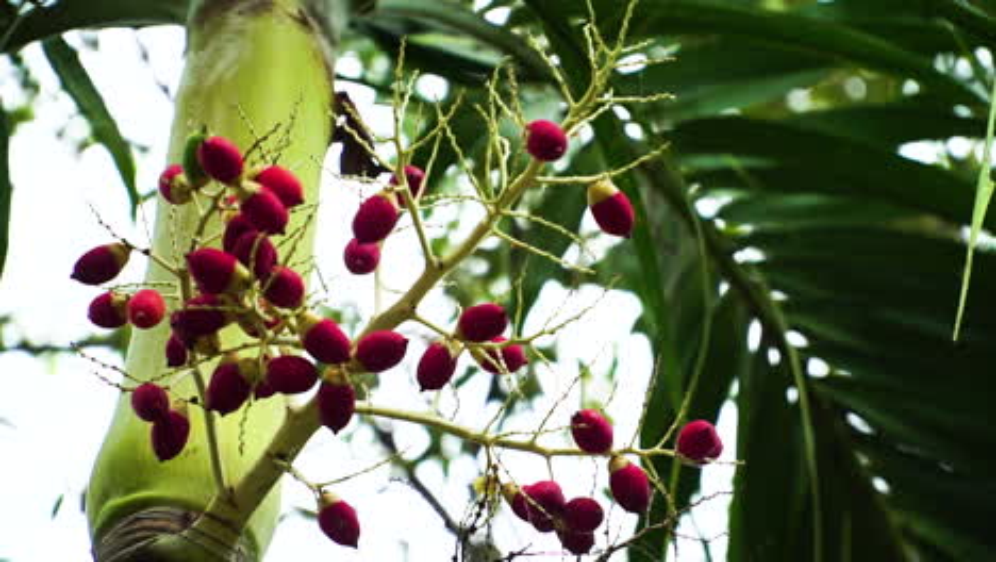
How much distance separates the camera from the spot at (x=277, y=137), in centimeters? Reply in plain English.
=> 121.5 cm or so.
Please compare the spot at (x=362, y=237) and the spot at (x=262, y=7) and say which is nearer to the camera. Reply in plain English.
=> It looks like the spot at (x=362, y=237) is nearer.
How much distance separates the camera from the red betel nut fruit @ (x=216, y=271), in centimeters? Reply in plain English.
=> Estimated at 103.4 cm.
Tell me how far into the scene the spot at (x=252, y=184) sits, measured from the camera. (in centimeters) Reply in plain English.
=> About 105.4 cm.
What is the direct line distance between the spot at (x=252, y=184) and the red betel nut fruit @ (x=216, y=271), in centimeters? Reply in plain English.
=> Roughly 4.8 cm.
